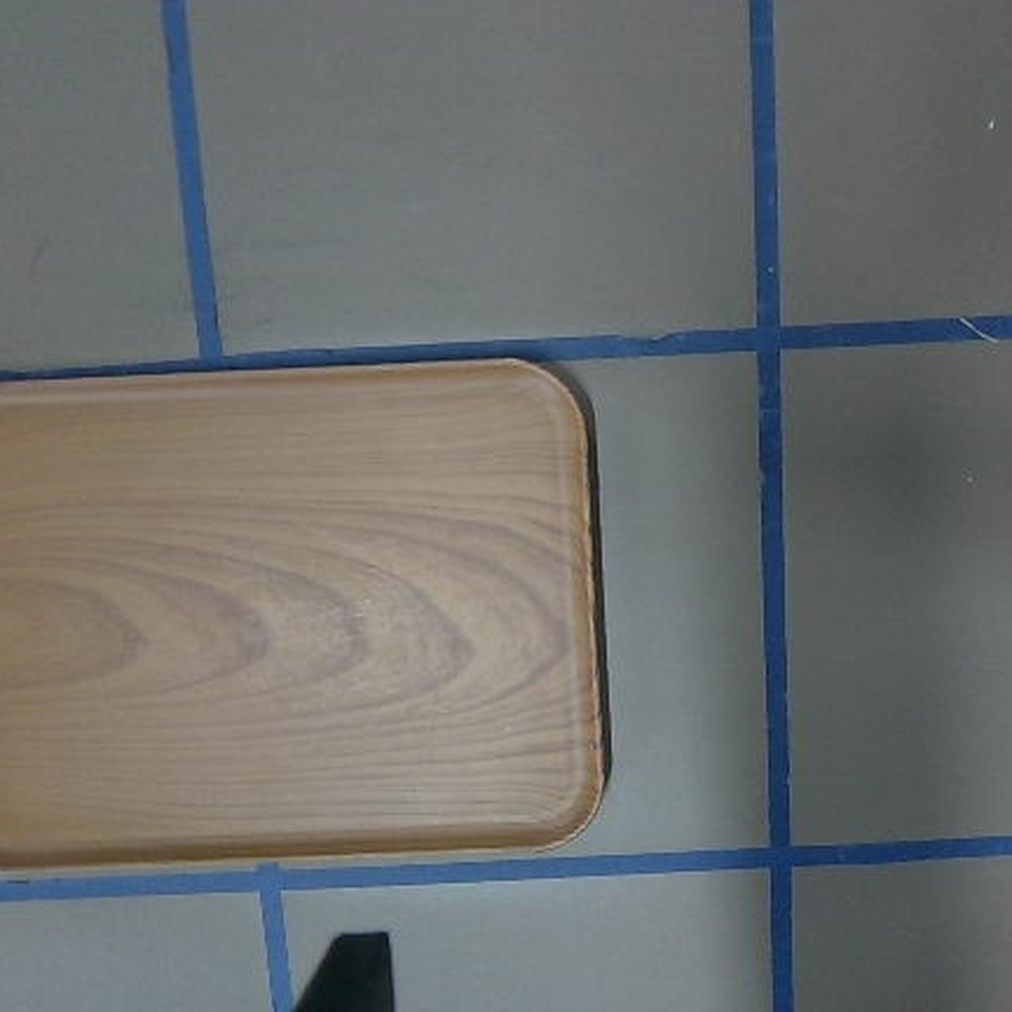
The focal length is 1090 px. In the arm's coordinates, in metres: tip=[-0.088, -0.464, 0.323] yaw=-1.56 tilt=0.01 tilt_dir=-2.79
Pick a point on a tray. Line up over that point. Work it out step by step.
Tray: pixel (263, 614)
Where the gripper would land: (661, 600)
Gap right in the image ≈ -0.180 m
Gap up in the image ≈ -0.002 m
Image right, in the arm's axes = (cos(yaw), sin(yaw)) = (cos(-1.56), sin(-1.56)) = (0.011, -1.000)
Image up, in the arm's axes = (-sin(yaw), cos(yaw)) = (1.000, 0.011)
Move = gap right * image right + gap up * image up = -0.180 * (0.011, -1.000) + (-0.002) * (1.000, 0.011) = (-0.004, 0.180) m
Goal = tip + move = (-0.088, -0.464) + (-0.004, 0.180) = (-0.092, -0.284) m
Distance to move = sqrt((-0.004)^2 + 0.180^2) = 0.180 m
Lined up before moving (within 0.02 m)? 0.180 >= 0.02, so no
